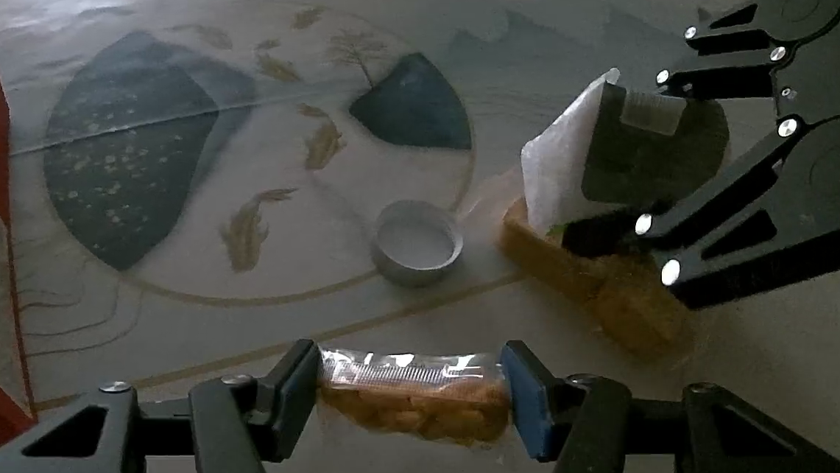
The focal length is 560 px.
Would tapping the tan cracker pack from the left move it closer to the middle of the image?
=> No
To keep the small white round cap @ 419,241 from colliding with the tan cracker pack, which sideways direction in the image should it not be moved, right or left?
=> Right
